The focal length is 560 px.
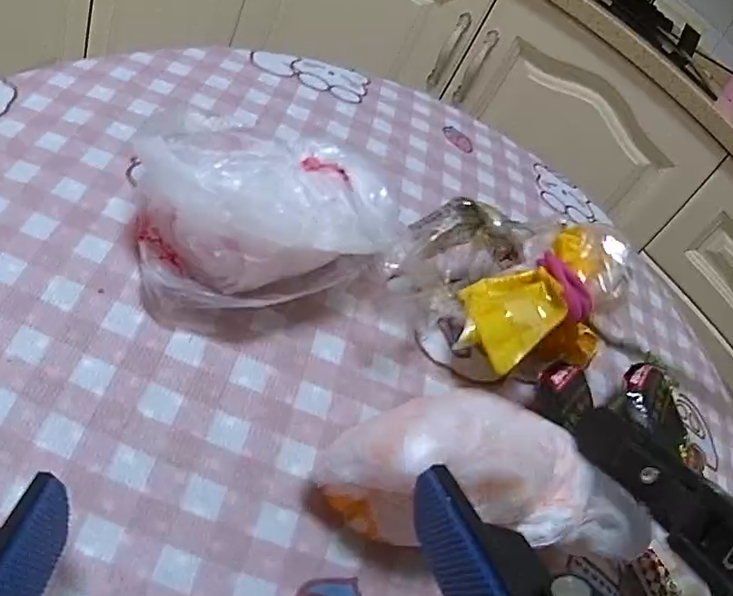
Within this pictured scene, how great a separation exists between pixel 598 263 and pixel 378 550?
0.15 metres

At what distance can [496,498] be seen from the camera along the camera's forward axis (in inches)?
5.78

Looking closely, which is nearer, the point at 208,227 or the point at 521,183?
the point at 208,227

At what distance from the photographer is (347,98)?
13.11 inches

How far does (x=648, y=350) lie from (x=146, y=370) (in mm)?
288

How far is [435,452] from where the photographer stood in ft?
0.46

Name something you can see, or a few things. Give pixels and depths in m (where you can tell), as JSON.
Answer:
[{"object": "orange-white bag", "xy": [480, 461], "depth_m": 0.142}, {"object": "white plastic bag", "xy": [261, 216], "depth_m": 0.172}, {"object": "pink band", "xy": [569, 287]}]

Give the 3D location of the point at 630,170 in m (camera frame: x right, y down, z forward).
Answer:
(0.413, -0.194, 0.777)

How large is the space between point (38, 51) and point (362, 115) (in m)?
1.09

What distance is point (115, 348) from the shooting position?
0.17m

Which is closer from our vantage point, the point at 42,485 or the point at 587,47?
the point at 42,485

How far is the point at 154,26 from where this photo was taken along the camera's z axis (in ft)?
3.34

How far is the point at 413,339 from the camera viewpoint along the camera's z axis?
0.23 meters

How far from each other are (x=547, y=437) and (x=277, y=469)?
8.5 centimetres

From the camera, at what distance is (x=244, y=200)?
0.556ft

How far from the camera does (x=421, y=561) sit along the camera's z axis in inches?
6.83

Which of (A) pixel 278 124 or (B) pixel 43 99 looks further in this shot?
(A) pixel 278 124

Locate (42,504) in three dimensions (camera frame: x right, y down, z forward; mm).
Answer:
(-61, 40, 89)
